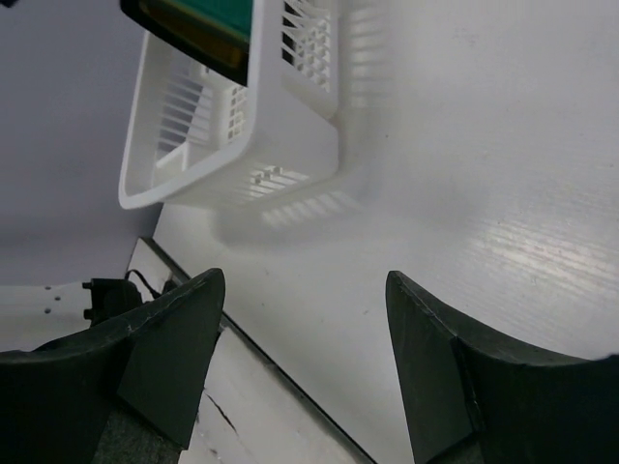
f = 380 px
For this image, determine the depth of the spot at <377, 331>. (in centimetres) A rough figure will do.

35 cm

Farther one, the spot at <161, 446> or the spot at <395, 228>?

the spot at <395, 228>

Tell me if the spot at <353, 439> is nearer to the camera than 44 cm. Yes or no?

yes

How far does the spot at <75, 189> lie from the point of view of this shot? (in centimetres) A rough figure will do.

70 cm

What's the distance from my viewpoint to the spot at <573, 246>? (in centimetres) A rough figure will do.

25 cm

